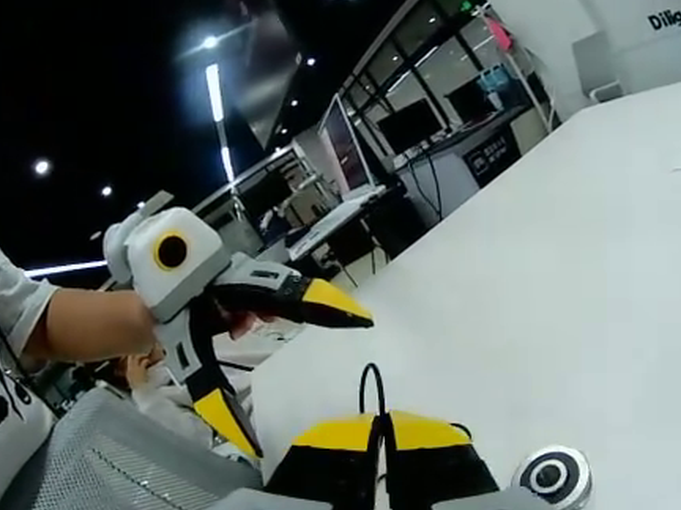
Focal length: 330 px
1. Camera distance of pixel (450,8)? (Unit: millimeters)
Looks like 2790 millimeters.
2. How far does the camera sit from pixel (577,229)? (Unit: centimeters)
Looks like 31 centimeters.
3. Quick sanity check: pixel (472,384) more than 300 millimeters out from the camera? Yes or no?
no
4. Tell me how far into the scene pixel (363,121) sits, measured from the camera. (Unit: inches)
Somewhere near 189 inches.
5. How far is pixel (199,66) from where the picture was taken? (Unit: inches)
Roughly 106 inches from the viewpoint.
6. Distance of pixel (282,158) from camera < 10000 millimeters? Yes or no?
yes
